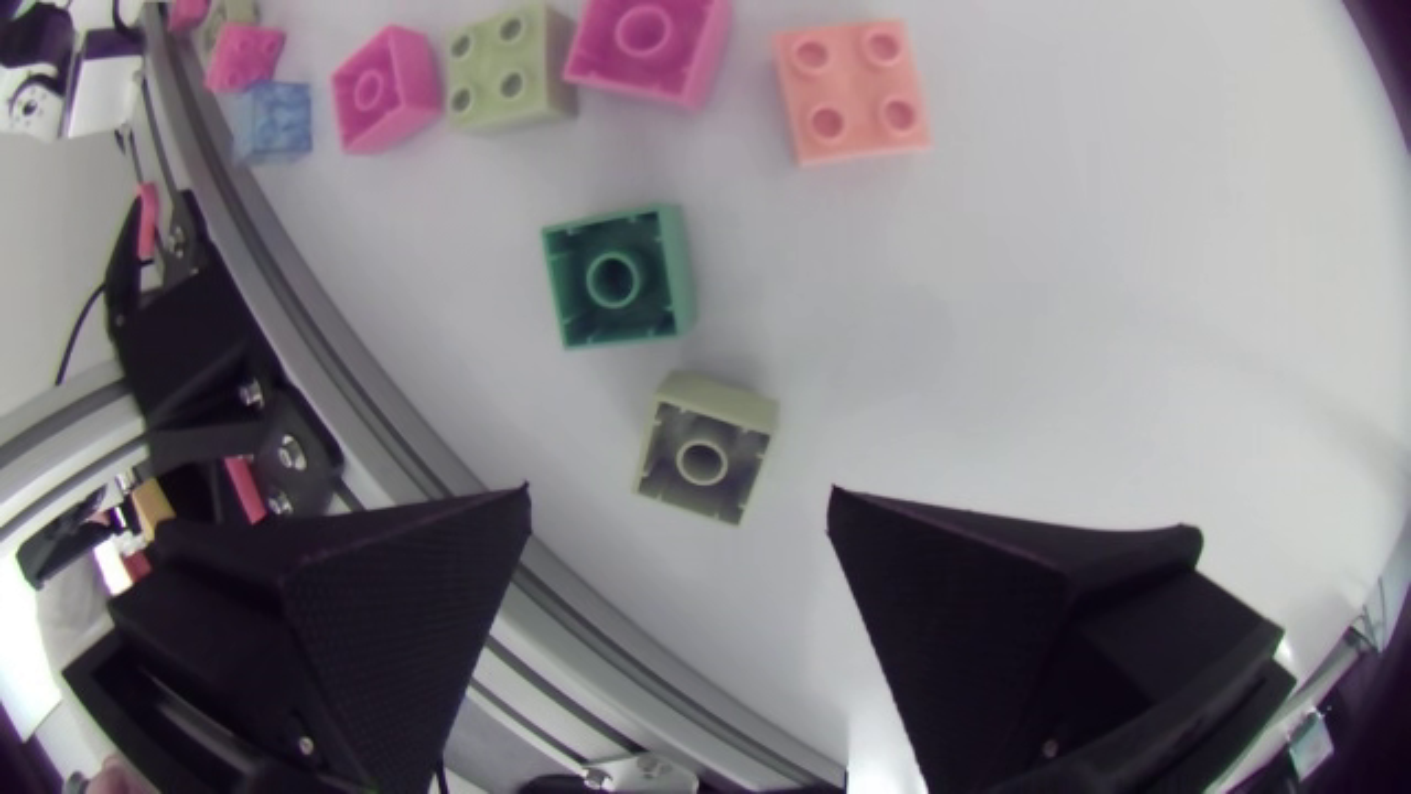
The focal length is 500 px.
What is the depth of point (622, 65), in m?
0.10
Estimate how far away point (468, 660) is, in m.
0.07
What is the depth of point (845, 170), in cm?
11.5
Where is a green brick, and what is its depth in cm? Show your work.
Location: (620, 256)
Edge pixels: (610, 215), (634, 341)
Size in the image = √((634 - 610)² + (341 - 215)²) = 128 px
Actual size ≈ 3.1 cm
Depth = focal length × actual size / size in the image = 500 × 3.1 / 128 = 12.1 cm
